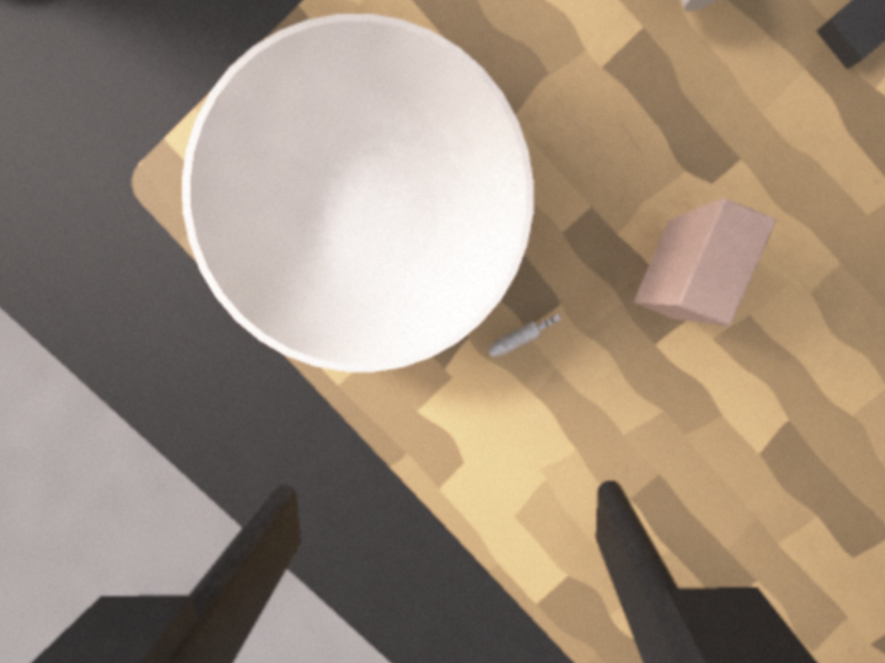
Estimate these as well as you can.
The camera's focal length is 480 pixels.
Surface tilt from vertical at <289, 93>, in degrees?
30
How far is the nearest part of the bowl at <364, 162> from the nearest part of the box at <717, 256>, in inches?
3
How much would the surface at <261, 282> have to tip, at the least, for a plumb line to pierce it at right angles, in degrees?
60
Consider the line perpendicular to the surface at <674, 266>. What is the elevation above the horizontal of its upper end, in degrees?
0
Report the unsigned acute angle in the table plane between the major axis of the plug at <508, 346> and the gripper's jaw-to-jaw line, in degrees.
27
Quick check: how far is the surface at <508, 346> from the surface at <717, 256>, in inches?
4
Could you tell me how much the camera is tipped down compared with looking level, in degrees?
83
